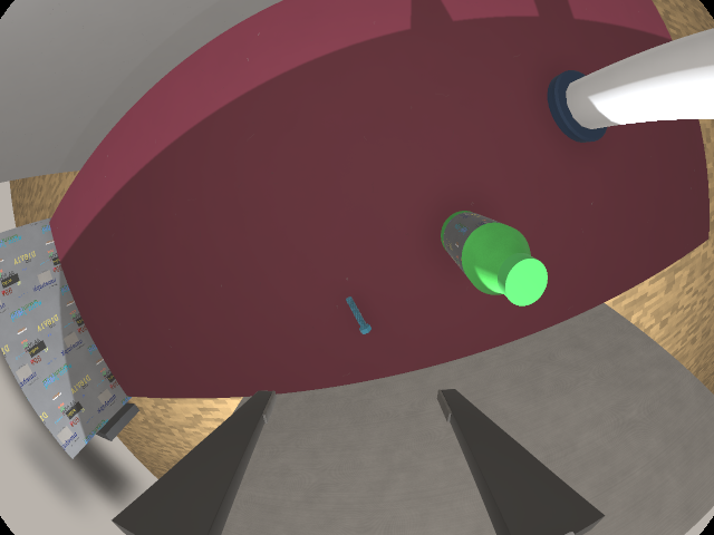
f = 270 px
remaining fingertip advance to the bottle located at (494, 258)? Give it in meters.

Around 0.058 m to go.

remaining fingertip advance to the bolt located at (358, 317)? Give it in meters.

Around 0.198 m to go.

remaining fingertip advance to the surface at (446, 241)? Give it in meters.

Around 0.153 m to go.

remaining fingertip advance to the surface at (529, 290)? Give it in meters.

Around 0.035 m to go.

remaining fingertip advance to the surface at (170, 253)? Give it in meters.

Around 0.232 m to go.

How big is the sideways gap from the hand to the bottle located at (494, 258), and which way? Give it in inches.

Roughly 3.5 in to the right.

